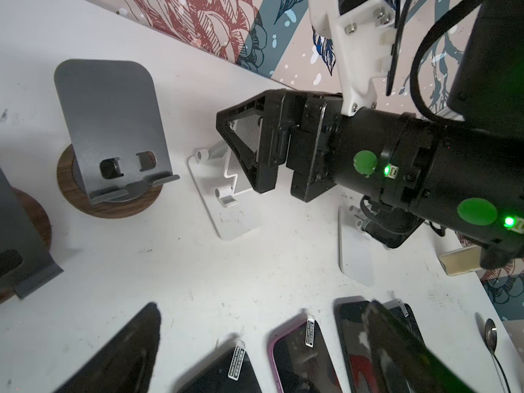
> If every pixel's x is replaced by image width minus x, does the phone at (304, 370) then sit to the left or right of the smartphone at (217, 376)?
left
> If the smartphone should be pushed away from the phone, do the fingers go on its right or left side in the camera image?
right
